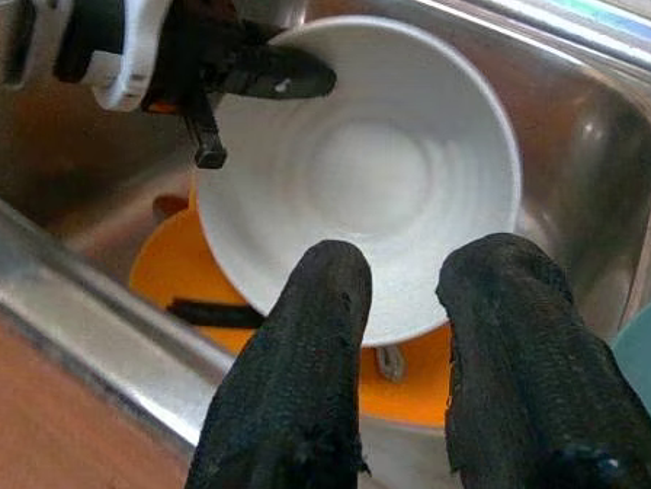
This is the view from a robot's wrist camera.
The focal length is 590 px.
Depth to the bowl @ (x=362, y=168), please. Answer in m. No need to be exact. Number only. 0.34
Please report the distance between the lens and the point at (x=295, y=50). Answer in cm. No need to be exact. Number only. 30
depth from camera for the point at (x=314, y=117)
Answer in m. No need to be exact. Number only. 0.34
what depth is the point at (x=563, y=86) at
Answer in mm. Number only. 432
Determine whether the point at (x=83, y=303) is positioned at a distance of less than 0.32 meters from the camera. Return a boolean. true
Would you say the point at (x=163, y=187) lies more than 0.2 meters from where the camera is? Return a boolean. true
